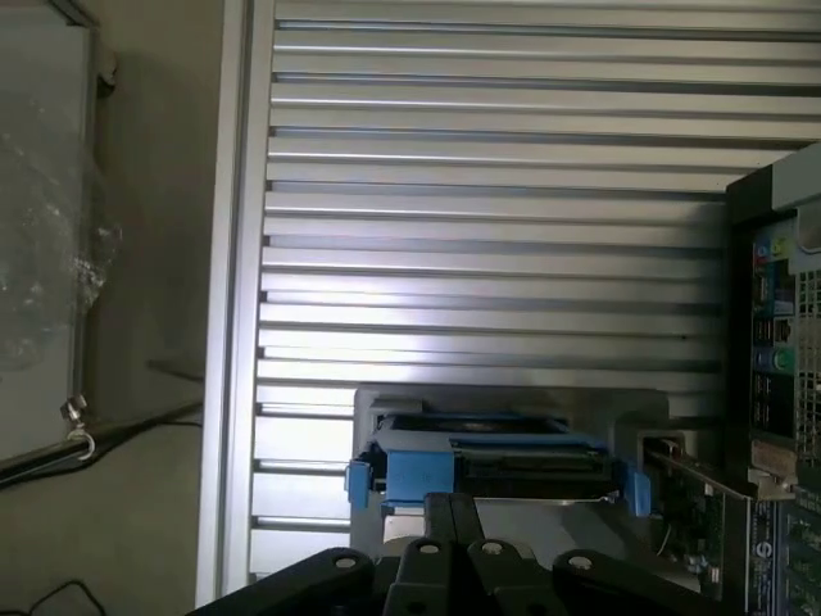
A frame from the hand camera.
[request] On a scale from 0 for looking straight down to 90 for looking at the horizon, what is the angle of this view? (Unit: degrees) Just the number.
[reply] 4
